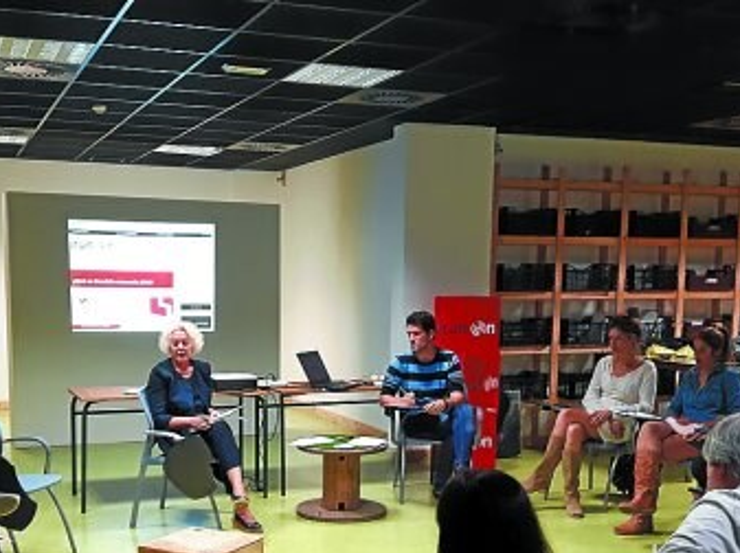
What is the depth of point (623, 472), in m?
6.59
